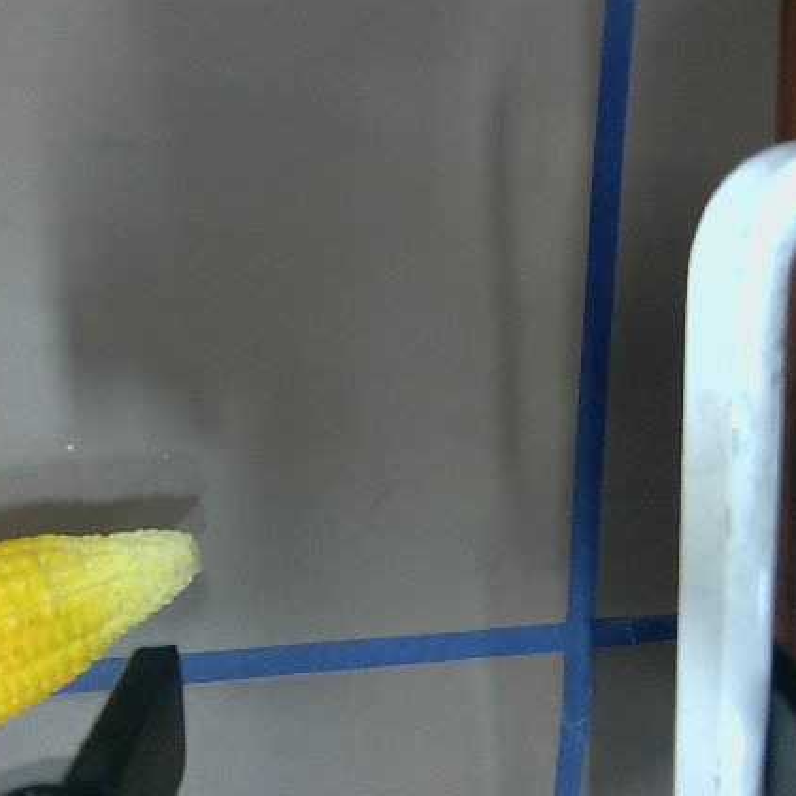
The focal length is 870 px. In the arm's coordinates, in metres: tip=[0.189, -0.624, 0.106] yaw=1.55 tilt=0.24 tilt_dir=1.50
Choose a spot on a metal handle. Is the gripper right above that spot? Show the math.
Metal handle: pixel (729, 455)
Going straight down, the gripper lands at: (331, 490)
Error right in the picture ≈ 0.035 m
Error up in the picture ≈ 0.044 m
Picture right, in the arm's axes = (cos(yaw), sin(yaw)) = (cos(1.55), sin(1.55)) = (0.021, 1.000)
Picture up, in the arm's axes = (-sin(yaw), cos(yaw)) = (-1.000, 0.021)
Move = error right · picture right + error up · picture up = 0.035 · (0.021, 1.000) + 0.044 · (-1.000, 0.021) = (-0.043, 0.036) m
New position = tip + move = (0.189, -0.624) + (-0.043, 0.036) = (0.146, -0.588) m
Distance to move = √((-0.043)² + 0.036²) = 0.056 m
Lined up (within 0.02 m)? 0.056 ≥ 0.02, so no
